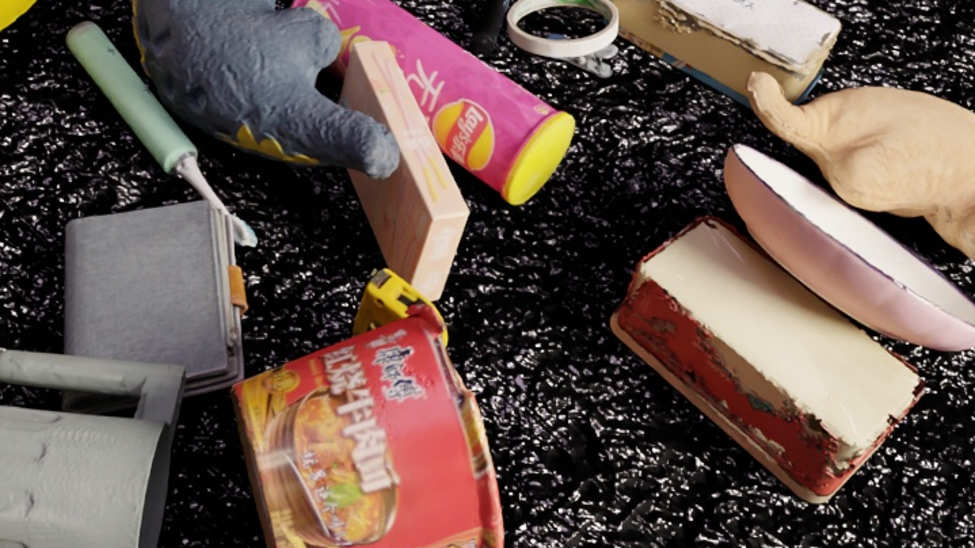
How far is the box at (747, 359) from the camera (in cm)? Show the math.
Edges: (647, 254), (875, 449)
Real size ~ 18.0 cm
Size in pixels = sqrt((875 - 647)**2 + (449 - 254)**2) = 300 px
Focal length ~ 1240 px
Depth = focal length * real size / size in pixels = 1240 * 18.0 / 300 = 74.4 cm
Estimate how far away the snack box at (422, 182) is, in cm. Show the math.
Edges: (349, 48), (445, 282)
Real size ~ 16.3 cm
Size in pixels = sqrt((445 - 349)**2 + (282 - 48)**2) = 253 px
Depth = focal length * real size / size in pixels = 1240 * 16.3 / 253 = 79.9 cm
